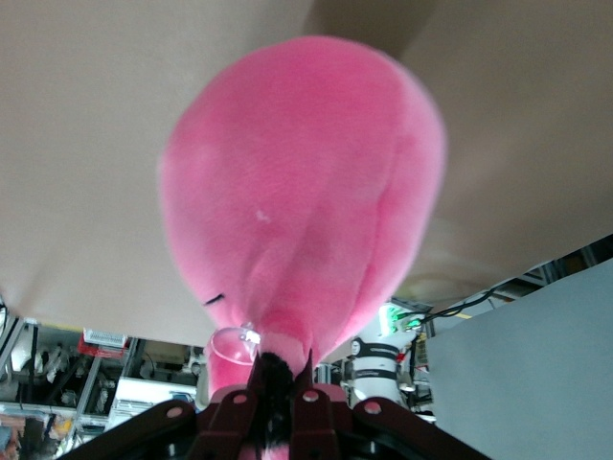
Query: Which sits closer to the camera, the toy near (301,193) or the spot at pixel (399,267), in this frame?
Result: The toy near (301,193), by the look of it.
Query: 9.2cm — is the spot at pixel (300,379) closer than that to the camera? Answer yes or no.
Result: no
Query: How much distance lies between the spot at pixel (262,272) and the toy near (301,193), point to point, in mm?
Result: About 44mm, straight-line.
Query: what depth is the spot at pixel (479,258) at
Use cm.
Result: Maybe 82.0cm.
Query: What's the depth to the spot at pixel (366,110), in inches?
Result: Roughly 5.7in from the viewpoint.
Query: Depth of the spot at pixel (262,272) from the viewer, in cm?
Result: Roughly 15.8cm.
